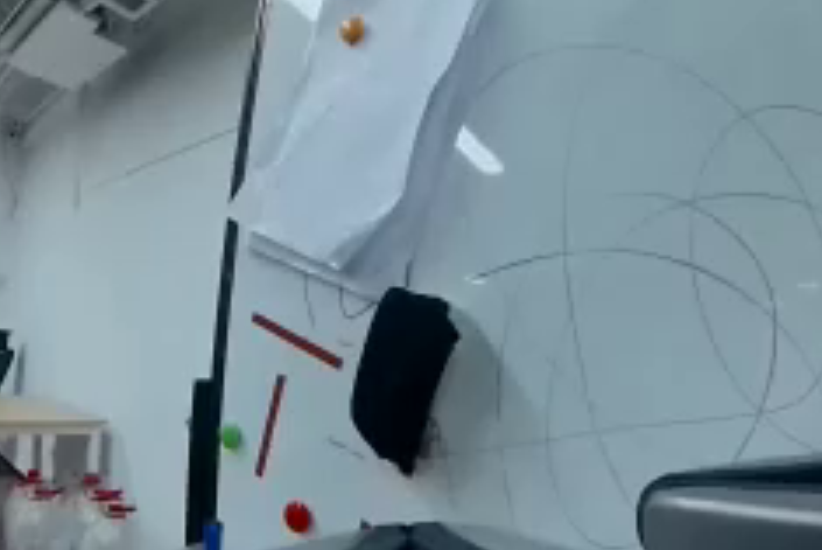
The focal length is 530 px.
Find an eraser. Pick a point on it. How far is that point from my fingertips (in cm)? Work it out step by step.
Where the fingertips would meet: at (434, 512), depth ≈ 11.0 cm
Eraser: at (400, 376), depth ≈ 37.1 cm
Ahead = object depth - fingertip depth = 37.1 - 11.0 = 26.1 cm
Right of the fingertips ≈ -0.6 cm
Down from the fingertips ≈ 2.3 cm
Total distance = sqrt(ahead^2 + right^2 + down^2) = sqrt(26.1^2 + (-0.6)^2 + 2.3^2) = 26.2 cm
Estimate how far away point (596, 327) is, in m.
0.351
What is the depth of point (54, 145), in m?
3.633
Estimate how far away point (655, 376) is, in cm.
32.4
